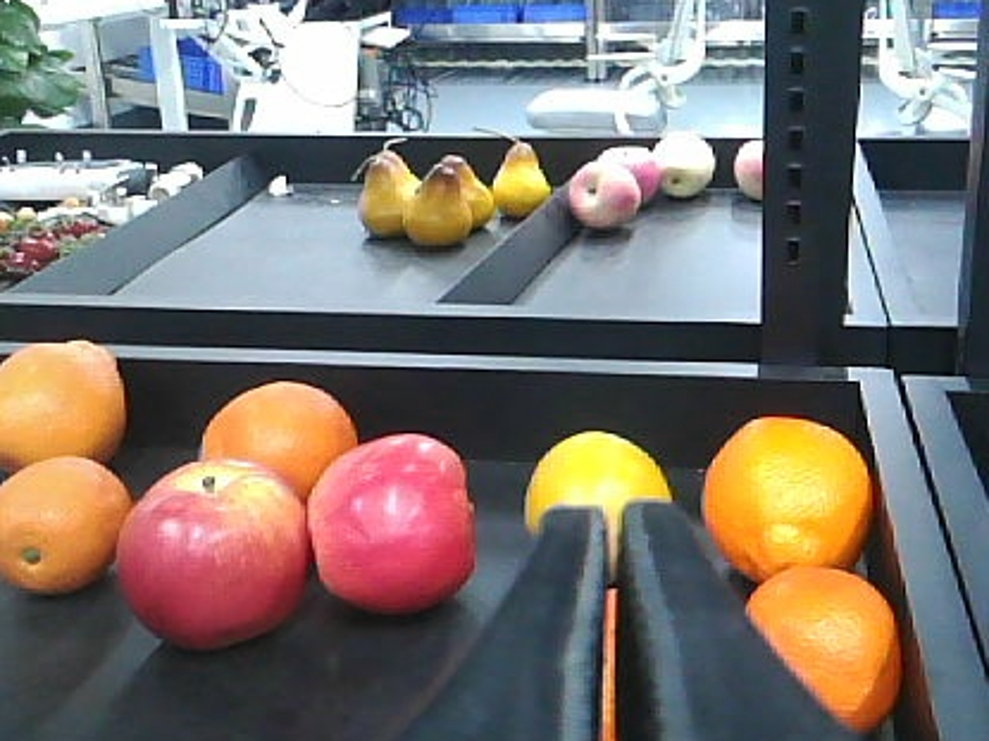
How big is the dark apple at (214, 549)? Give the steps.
Real span ≈ 9.3 cm
Opposite edges: (214, 461), (214, 646)
Apparent span = 646 − 461 = 185 px
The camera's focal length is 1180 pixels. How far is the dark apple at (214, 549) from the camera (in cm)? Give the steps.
Distance from the camera = focal length × real span / apparent span = 1180 × 9.3 / 185 = 59.3 cm
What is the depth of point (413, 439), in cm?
63.9
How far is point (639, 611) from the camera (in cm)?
9.5
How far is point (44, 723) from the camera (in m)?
0.55
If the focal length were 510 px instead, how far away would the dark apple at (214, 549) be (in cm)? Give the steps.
Distance from the camera = focal length × real span / apparent span = 510 × 9.3 / 185 = 25.6 cm
